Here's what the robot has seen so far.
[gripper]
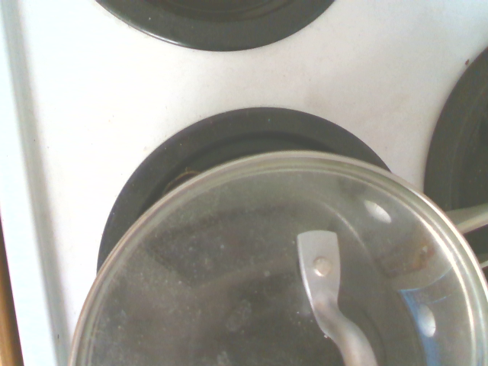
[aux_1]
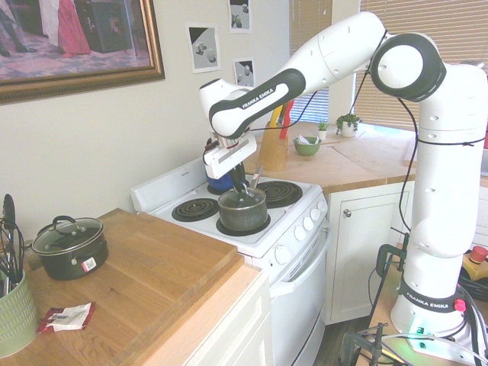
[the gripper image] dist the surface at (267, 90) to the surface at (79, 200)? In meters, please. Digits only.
0.117
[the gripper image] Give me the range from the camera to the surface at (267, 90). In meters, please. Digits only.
0.256
